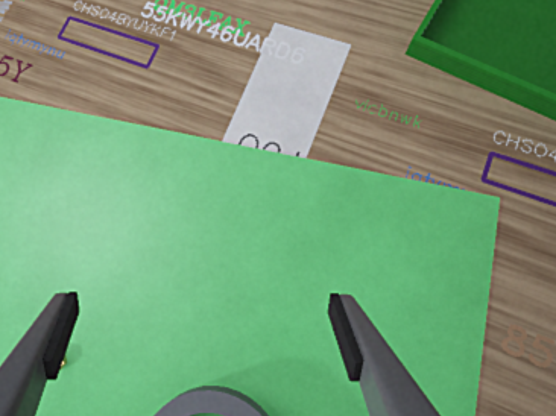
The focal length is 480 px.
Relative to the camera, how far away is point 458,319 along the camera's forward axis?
371mm

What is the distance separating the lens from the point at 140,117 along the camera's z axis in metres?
0.406

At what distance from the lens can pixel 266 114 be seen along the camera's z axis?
1.330 ft

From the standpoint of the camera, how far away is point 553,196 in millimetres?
390

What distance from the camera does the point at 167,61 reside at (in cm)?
41.7

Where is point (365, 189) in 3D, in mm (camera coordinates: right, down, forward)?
(66, -16, 391)

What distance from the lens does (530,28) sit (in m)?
0.415

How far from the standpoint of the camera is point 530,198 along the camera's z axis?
39.0 centimetres

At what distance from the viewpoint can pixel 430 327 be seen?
370 millimetres

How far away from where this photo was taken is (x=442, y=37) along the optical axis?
415 millimetres
